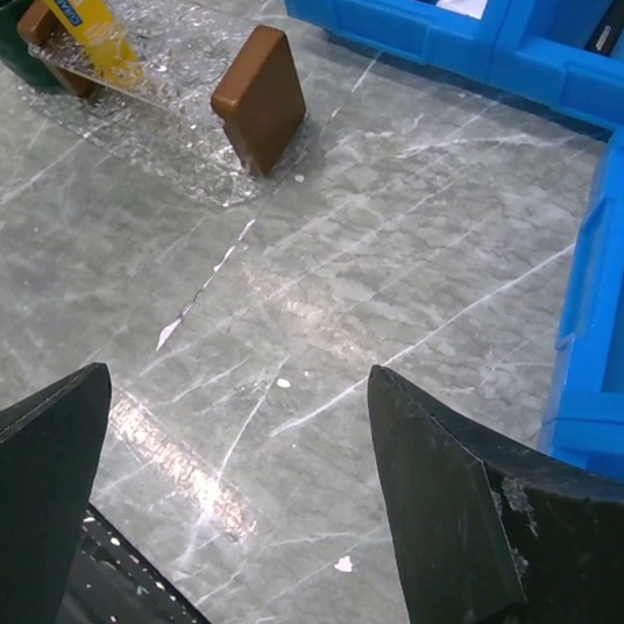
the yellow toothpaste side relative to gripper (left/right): Left
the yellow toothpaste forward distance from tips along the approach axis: 0.292 metres
